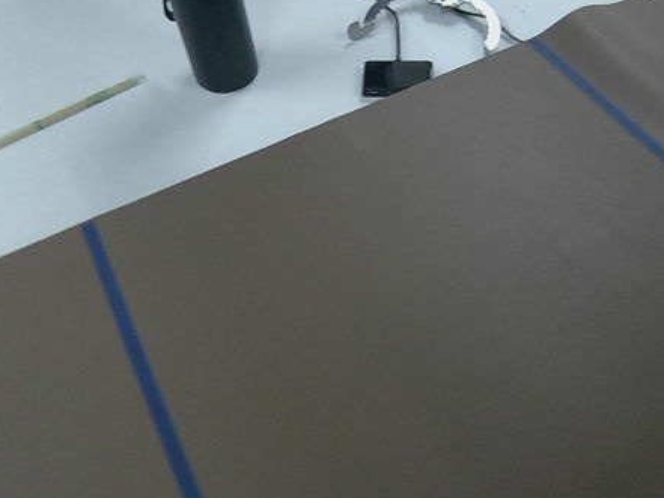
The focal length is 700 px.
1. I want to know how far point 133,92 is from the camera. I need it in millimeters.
753 millimeters
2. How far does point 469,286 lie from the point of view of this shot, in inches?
18 inches
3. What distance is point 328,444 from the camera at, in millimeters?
412 millimeters
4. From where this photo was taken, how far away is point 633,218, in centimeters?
48 centimeters
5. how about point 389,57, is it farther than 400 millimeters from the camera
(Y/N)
Y
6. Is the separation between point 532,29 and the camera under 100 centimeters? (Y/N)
Y
